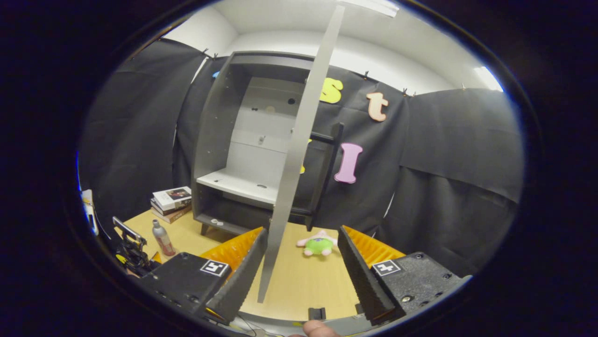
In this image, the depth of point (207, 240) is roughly 22 inches.
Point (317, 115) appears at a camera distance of 35 inches.
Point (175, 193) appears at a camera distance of 27 inches.
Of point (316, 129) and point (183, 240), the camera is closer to point (183, 240).
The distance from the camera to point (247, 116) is 26 inches.
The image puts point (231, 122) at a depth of 25 inches.
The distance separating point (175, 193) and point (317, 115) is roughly 42 inches.
